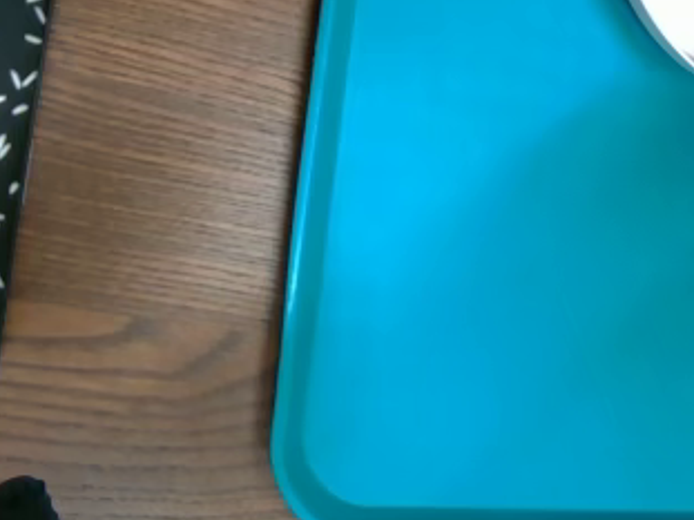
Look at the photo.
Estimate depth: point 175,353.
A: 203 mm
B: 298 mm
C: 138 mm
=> B
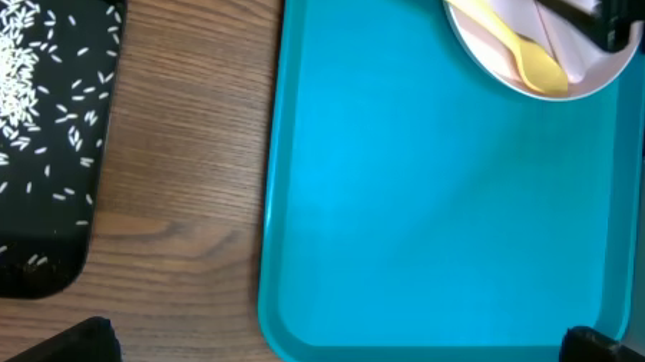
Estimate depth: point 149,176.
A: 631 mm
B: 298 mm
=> B
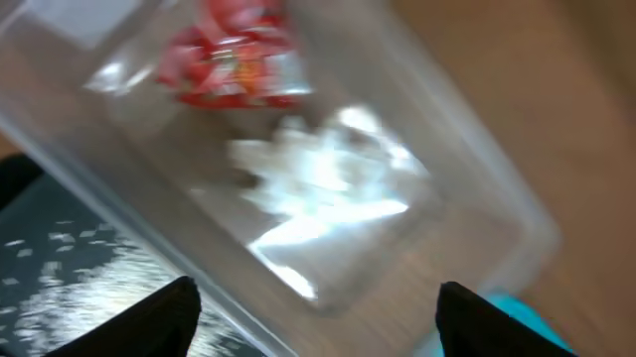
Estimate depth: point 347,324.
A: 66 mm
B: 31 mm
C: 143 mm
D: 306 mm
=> D
